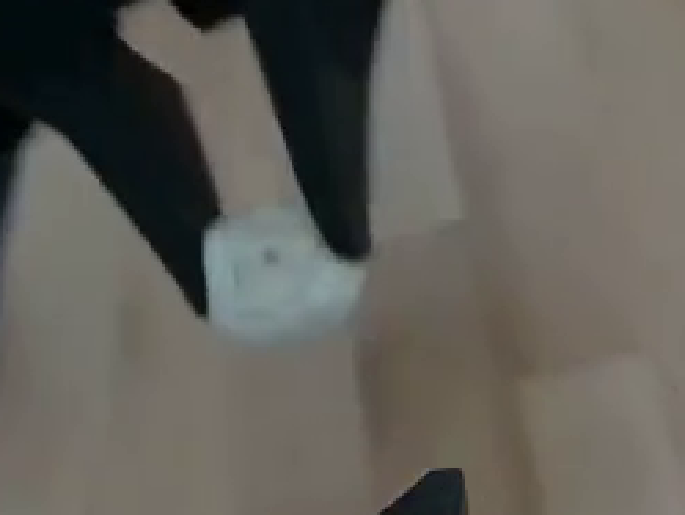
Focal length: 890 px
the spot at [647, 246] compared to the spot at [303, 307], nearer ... the spot at [303, 307]
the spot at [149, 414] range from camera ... 12.9 inches
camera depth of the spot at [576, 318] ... 11.4 inches
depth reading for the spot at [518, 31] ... 15.6 inches
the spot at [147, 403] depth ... 13.1 inches
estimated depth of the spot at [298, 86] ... 7.2 inches
